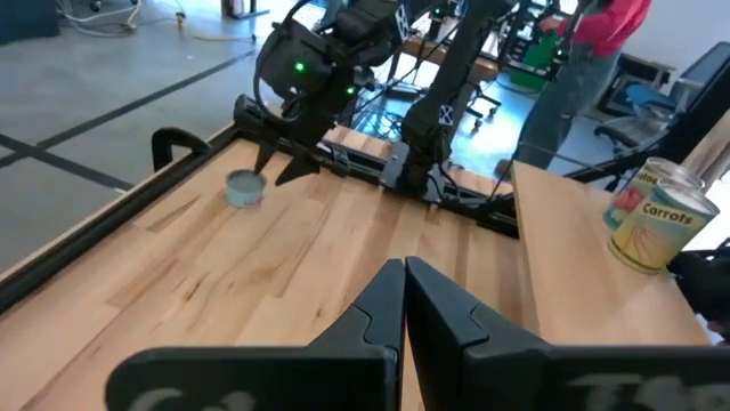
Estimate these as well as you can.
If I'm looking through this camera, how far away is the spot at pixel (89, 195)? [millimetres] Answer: 1636 mm.
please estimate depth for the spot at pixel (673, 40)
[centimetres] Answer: 361.6 cm.
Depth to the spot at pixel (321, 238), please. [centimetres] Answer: 58.4 cm.
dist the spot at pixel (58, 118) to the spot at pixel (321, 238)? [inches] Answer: 88.3 in.
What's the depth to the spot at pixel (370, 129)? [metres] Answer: 2.493 m.
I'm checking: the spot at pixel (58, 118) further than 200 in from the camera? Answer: No.
